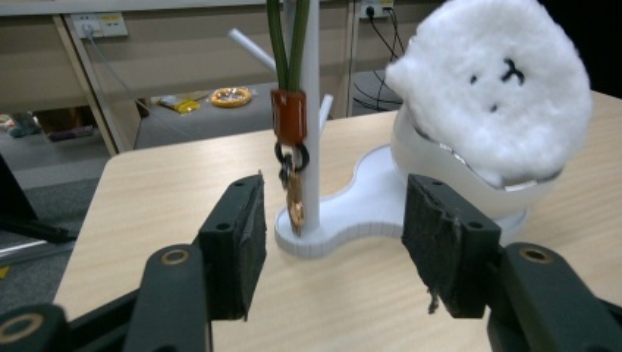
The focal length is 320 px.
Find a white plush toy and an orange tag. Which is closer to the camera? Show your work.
White plush toy: pixel (489, 79), depth ≈ 23.6 cm
Orange tag: pixel (288, 101), depth ≈ 18.8 cm
Depths: 18.8 < 23.6
Closer to the camera: orange tag
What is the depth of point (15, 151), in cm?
160.3
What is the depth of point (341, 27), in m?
1.529
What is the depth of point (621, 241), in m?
0.277
